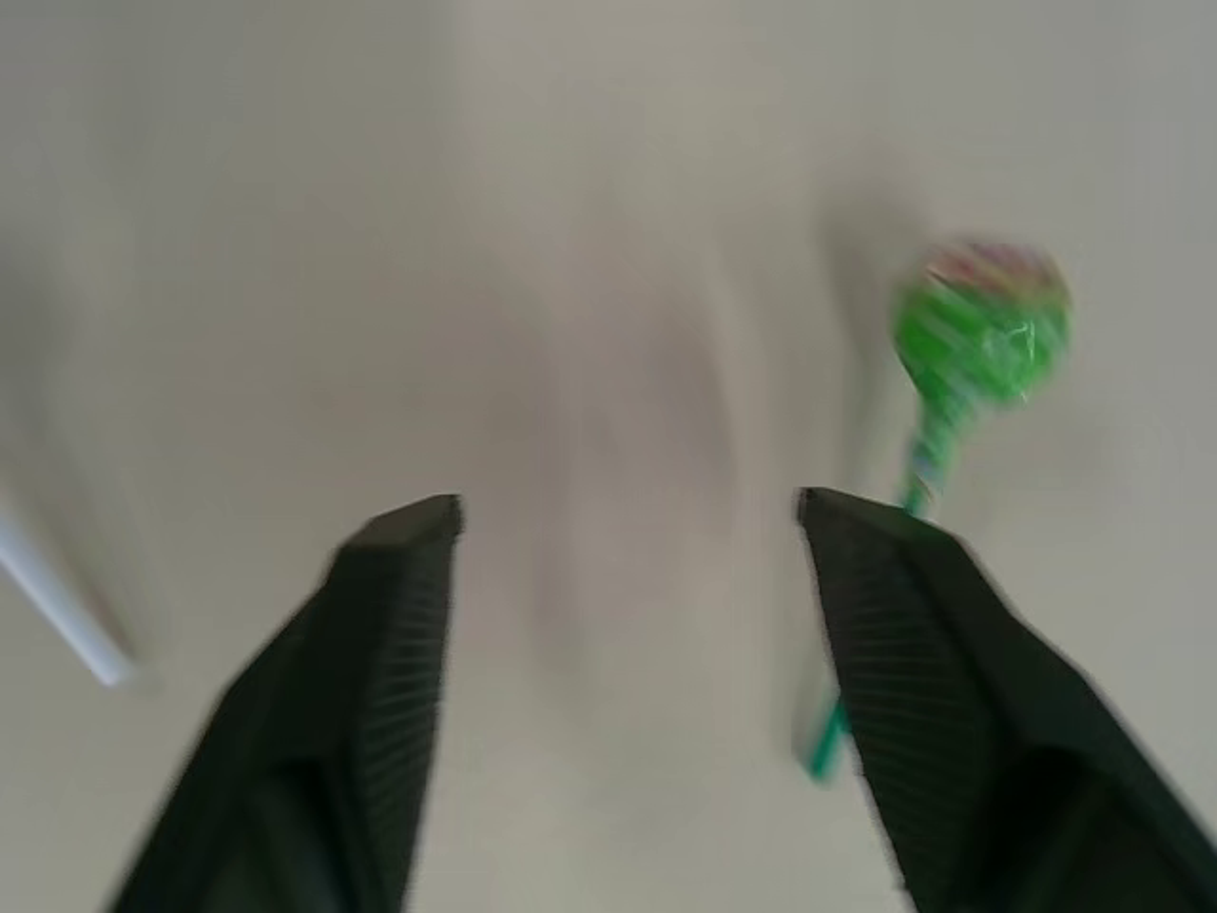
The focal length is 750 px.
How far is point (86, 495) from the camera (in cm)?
11.1
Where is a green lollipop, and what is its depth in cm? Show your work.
Pixel: (984, 322)
Edges: (898, 312), (1003, 406)
Size in the image = sqrt((1003 - 898)**2 + (406 - 312)**2) = 141 px
Real size ~ 2.1 cm
Depth = focal length * real size / size in the image = 750 * 2.1 / 141 = 11.2 cm
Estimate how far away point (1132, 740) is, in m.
0.063
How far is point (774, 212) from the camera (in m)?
0.122
